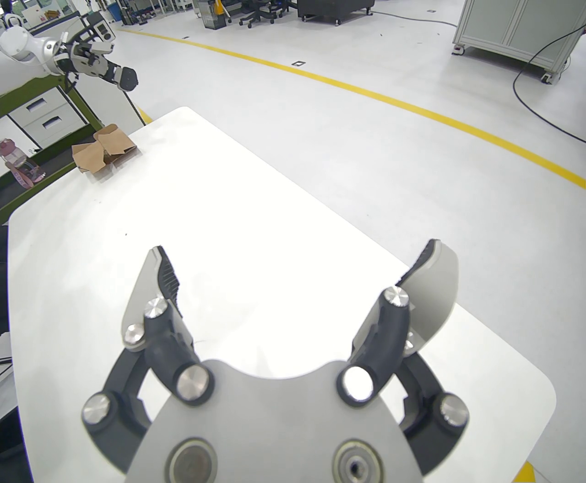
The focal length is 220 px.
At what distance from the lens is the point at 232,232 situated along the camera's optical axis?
1.309 feet

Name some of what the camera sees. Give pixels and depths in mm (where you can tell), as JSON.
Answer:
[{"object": "pink bottle", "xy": [20, 167]}, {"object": "carton", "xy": [105, 148], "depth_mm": 541}]

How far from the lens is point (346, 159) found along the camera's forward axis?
4.345ft

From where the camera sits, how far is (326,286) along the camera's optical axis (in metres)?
0.325

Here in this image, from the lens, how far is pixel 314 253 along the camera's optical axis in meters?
0.356

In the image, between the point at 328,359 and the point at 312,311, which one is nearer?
the point at 328,359

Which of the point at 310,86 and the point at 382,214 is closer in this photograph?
the point at 382,214

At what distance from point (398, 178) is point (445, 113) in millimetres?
743

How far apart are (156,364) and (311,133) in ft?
5.203

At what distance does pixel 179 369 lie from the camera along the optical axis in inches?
2.40

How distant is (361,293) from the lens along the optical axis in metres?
0.312

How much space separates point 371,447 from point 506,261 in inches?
50.94

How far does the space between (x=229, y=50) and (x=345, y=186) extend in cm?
215.4

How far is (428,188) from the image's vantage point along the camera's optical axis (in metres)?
1.172

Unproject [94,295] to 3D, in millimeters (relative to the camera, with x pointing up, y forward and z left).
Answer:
(-120, 364, 347)

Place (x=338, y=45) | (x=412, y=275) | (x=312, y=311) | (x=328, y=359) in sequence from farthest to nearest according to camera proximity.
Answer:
(x=338, y=45) → (x=312, y=311) → (x=328, y=359) → (x=412, y=275)

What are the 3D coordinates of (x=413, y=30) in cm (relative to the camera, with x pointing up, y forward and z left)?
(221.2, 227.0, -138.9)

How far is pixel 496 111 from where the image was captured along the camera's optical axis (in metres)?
1.451
